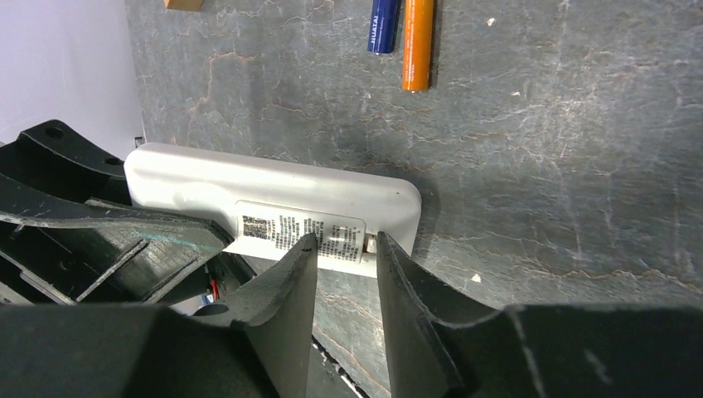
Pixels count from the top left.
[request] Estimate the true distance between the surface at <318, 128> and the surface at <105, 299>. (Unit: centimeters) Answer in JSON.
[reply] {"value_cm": 14.0}
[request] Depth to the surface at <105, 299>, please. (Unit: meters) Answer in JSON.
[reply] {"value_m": 0.174}
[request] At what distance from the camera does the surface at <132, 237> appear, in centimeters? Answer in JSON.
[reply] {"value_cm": 15.9}
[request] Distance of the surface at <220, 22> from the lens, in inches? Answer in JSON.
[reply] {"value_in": 10.6}
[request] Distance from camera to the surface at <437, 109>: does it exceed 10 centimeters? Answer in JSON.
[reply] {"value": true}
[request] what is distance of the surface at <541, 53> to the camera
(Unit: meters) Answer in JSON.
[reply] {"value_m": 0.111}
